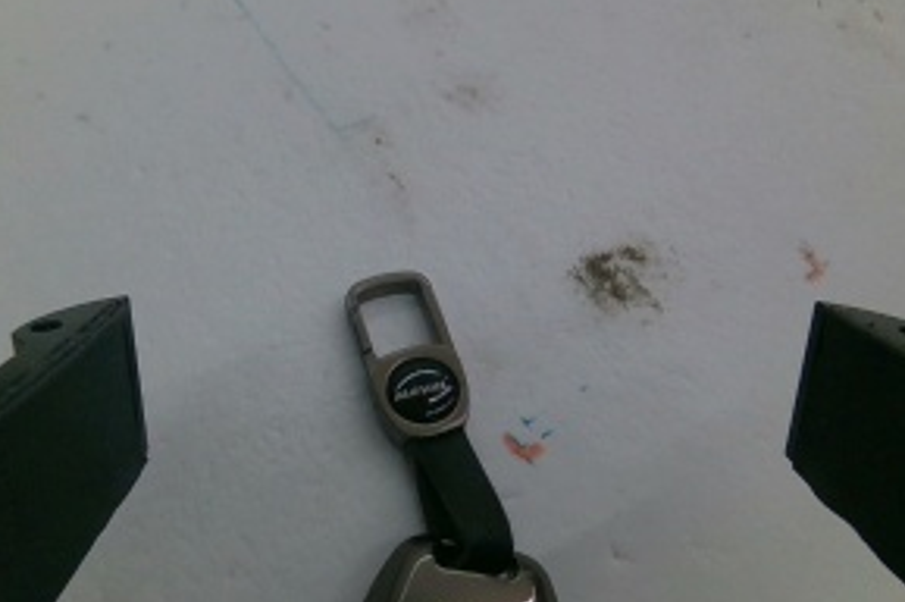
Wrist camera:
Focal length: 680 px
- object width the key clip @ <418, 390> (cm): 2
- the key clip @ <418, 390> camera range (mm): 148
